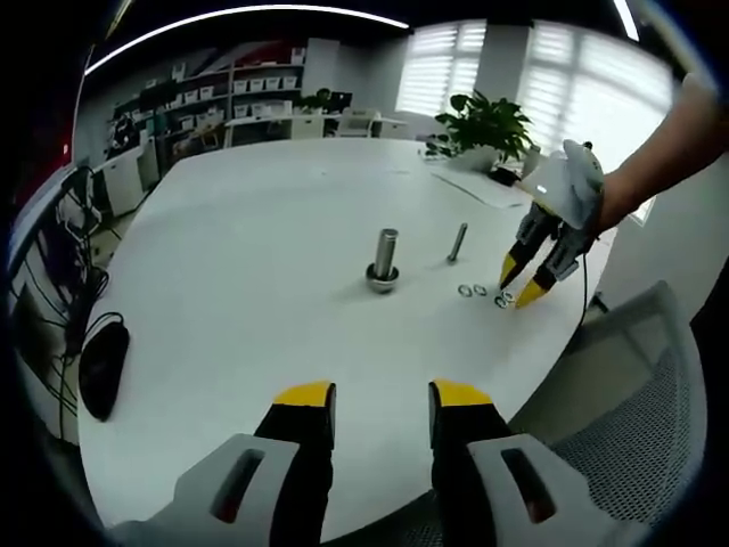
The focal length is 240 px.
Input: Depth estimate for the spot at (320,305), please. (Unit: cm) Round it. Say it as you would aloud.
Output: twenty-four centimetres
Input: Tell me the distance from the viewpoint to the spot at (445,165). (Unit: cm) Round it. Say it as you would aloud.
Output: eighty-two centimetres
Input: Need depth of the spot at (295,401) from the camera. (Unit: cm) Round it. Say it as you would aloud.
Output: eight centimetres
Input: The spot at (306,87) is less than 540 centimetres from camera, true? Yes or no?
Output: yes
